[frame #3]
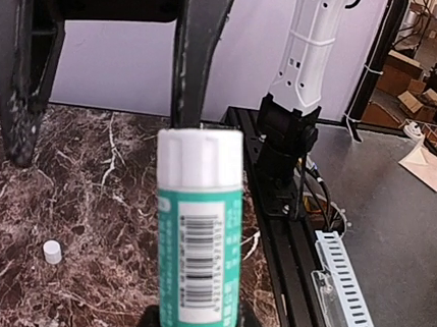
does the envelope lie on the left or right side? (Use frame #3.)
right
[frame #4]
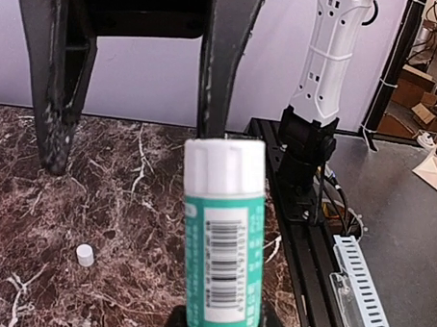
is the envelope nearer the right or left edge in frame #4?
right
